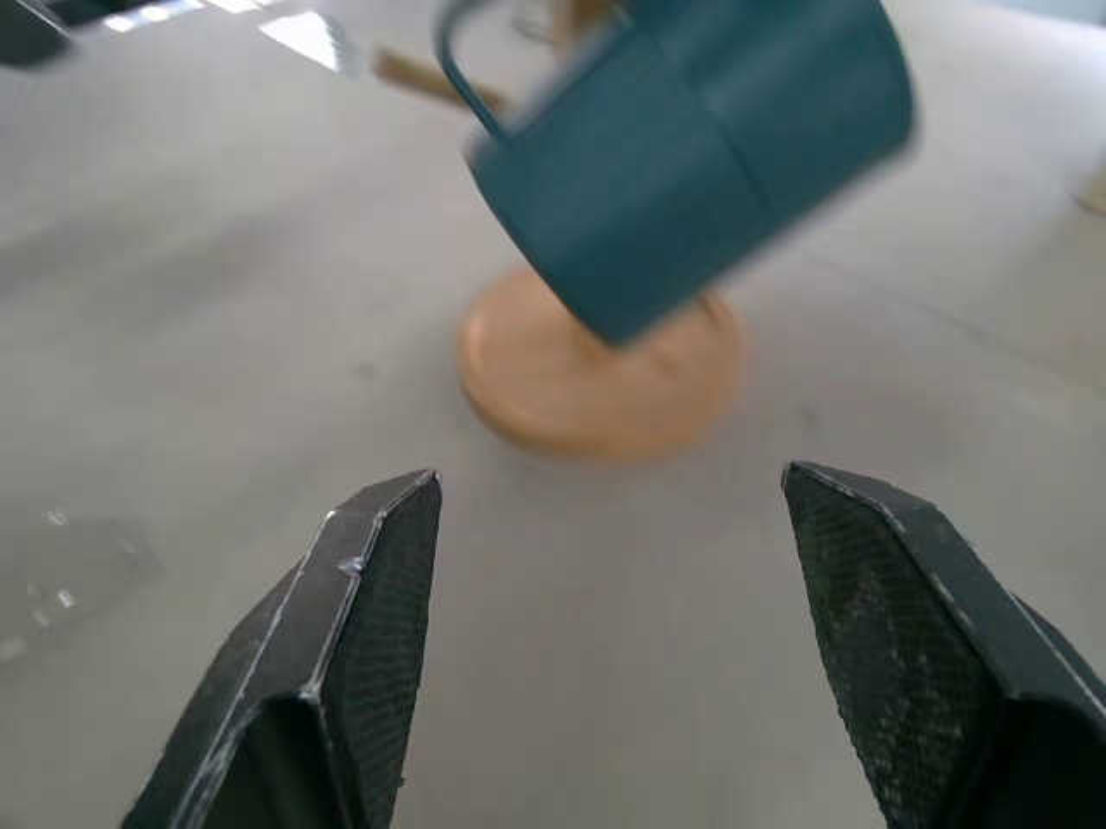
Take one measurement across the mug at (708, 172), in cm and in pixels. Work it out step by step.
Real span ~ 10.9 cm
Edges: (472, 172), (864, 172)
Span in pixels = 864 - 472 = 392 px
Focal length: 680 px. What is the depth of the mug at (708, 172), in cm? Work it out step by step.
Distance from the camera = focal length * real span / span in pixels = 680 * 10.9 / 392 = 18.9 cm
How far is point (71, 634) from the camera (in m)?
0.238
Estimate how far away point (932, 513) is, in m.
0.074
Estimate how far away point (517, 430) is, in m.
0.279
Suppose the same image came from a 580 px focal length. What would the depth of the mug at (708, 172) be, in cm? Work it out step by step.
Distance from the camera = focal length * real span / span in pixels = 580 * 10.9 / 392 = 16.1 cm
